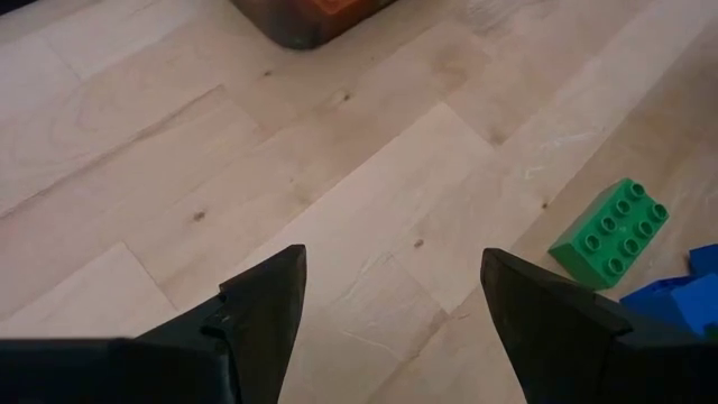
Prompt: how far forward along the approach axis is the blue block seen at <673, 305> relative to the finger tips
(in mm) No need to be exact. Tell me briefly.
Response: About 60mm, forward only.

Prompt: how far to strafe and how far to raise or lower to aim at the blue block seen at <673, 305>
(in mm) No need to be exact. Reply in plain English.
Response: 150mm to the right and 56mm down to line up with the blue block seen at <673, 305>.

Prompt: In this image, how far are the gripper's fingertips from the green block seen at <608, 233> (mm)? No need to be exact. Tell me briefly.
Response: approx 157mm

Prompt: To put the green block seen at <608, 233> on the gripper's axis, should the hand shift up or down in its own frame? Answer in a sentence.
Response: To aim directly at the green block seen at <608, 233>, the end effector must shift, in its own frame, down.

